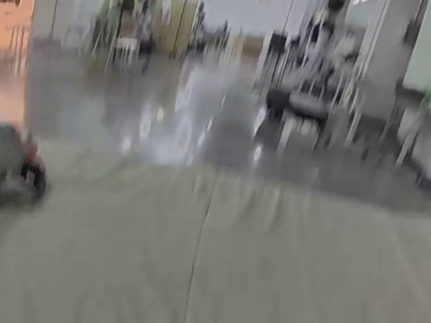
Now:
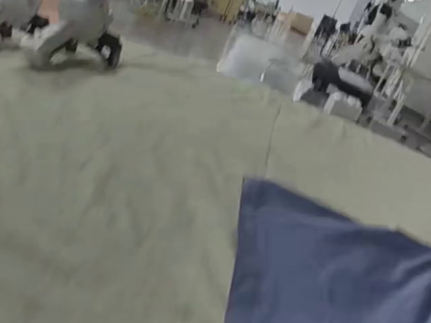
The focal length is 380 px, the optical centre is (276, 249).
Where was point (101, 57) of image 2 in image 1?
[26, 187]
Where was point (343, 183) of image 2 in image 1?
[268, 295]
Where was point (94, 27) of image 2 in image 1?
[12, 160]
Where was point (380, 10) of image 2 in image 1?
[322, 27]
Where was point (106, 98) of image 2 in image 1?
[32, 249]
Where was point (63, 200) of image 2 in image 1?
out of view
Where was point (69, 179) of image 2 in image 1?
out of view
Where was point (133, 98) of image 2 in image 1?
[57, 242]
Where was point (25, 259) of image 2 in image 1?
out of view
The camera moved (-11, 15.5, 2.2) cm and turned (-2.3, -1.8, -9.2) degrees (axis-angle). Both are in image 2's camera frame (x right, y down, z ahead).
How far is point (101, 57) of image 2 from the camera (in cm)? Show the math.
Same point in image 1: (26, 187)
Lens distortion: too large to triangulate
Depth ~ 68.6 cm
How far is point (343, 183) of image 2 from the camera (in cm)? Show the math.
Same point in image 1: (268, 295)
Lens distortion: small
With the camera's turn undone = (268, 295) rotated by (2.3, 1.8, 9.2) degrees = (274, 279)
Parallax in y = 279 - 183 = 96 px
Pixels from centre = 279 - 249 = 30 px
Depth = (focal length * move down - pixels from centre * move ahead) / parallax = (380 * 15.5 - 30 * 2.2) / 96 = (5890 - 66) / 96 = 5824 / 96 = 60.7 cm
